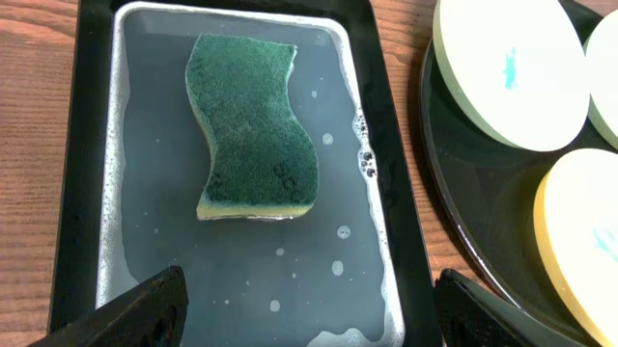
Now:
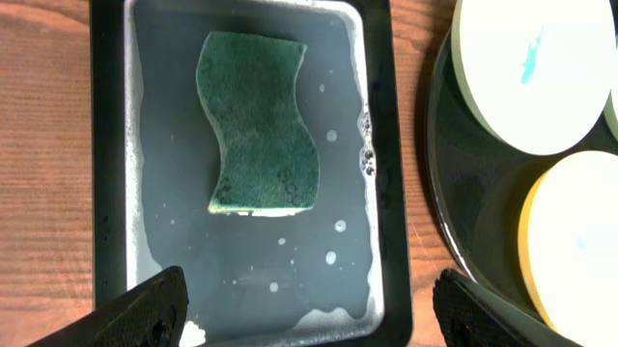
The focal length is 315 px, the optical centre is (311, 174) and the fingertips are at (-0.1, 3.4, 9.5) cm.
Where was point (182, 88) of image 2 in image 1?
[170, 94]
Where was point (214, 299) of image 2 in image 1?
[204, 323]
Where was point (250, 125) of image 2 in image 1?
[242, 120]
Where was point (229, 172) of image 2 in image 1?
[220, 167]
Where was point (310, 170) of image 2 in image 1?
[308, 165]
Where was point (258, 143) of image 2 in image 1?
[251, 136]
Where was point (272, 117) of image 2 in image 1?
[265, 112]
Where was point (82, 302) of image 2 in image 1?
[37, 336]
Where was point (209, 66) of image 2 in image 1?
[199, 65]
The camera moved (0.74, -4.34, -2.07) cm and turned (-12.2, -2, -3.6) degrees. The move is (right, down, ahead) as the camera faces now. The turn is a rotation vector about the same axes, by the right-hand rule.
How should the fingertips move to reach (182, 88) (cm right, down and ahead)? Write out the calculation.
In image 1: (170, 94)
Lens distortion: small
With the camera's turn undone = (170, 94) rotated by (12.2, 2, 3.6) degrees = (180, 10)
Disparity in y = 10 - 88 = -78 px
Pixels from centre = 10 - 174 = -164 px
Depth = (focal length × move down - pixels from centre × move ahead) / disparity = (315 × (-4.34) - (-164) × (-2.07)) / (-78) = (-1367.1 - 339.48) / (-78) = -1706.58 / (-78) = 21.9 cm
Right of the camera = (x - centre x) × depth / focal length = (182 - 311) × 21.9 / 315 = -9.0 cm
Down from the camera = (y - centre y) × depth / focal length = (88 - 174) × 21.9 / 315 = -6.0 cm
Offset = (right, down, depth) - fingertips = (-9.0, -6.0, 21.9) - (-0.1, 3.4, 9.5) = (-8.9, -9.4, 12.4) cm
Would closing now pinch that exact spot? no
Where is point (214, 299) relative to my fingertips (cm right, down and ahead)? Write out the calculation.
In image 1: (204, 323)
Lens distortion: small
With the camera's turn undone = (204, 323) rotated by (12.2, 2, 3.6) degrees = (217, 240)
Disparity in y = 240 - 299 = -59 px
Pixels from centre = 240 - 174 = 66 px
Depth = (focal length × move down - pixels from centre × move ahead) / disparity = (315 × (-4.34) - 66 × (-2.07)) / (-59) = (-1367.1 - (-136.62)) / (-59) = -1230.48 / (-59) = 20.9 cm
Right of the camera = (x - centre x) × depth / focal length = (214 - 311) × 20.9 / 315 = -6.4 cm
Down from the camera = (y - centre y) × depth / focal length = (299 - 174) × 20.9 / 315 = 8.3 cm
Offset = (right, down, depth) - fingertips = (-6.4, 8.3, 20.9) - (-0.1, 3.4, 9.5) = (-6.3, 4.9, 11.4) cm
Would closing now pinch that exact spot? no
